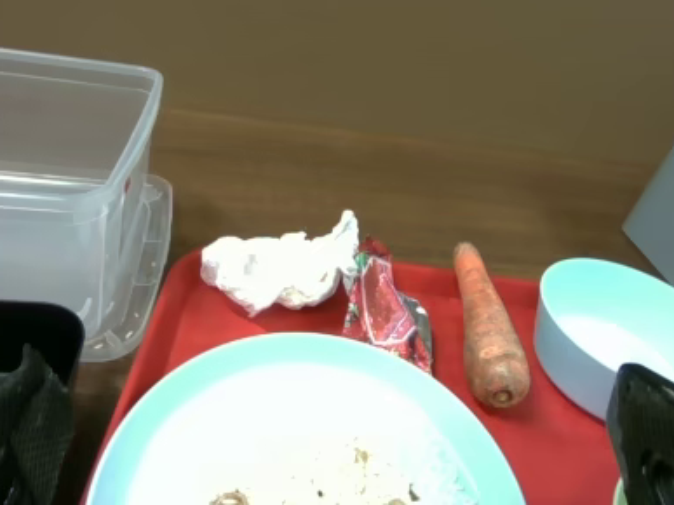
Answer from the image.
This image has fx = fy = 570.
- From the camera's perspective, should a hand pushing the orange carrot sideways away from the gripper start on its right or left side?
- left
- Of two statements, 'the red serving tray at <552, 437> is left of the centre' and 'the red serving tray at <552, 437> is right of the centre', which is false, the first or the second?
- the first
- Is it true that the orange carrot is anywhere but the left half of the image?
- yes
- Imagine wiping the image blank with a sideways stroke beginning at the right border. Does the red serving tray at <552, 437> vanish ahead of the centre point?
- yes
